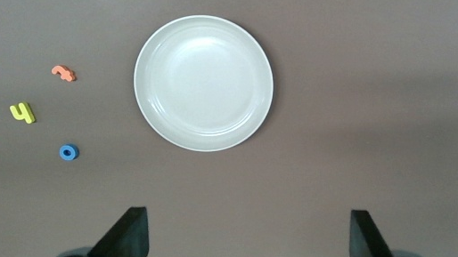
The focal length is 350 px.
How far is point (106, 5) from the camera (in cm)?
49.3
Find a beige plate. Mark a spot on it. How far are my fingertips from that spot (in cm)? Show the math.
Where the fingertips would meet: pixel (252, 217), depth ≈ 16.4 cm
Beige plate: pixel (202, 83), depth ≈ 51.3 cm
Forward = object depth - fingertip depth = 51.3 - 16.4 = 34.9 cm
Right of the fingertips ≈ -9.7 cm
Down from the fingertips ≈ -7.3 cm
Total distance = √(forward² + right² + down²) = √(34.9² + (-9.7)² + (-7.3)²) = 37.0 cm
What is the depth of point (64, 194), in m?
0.56
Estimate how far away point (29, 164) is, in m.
0.55
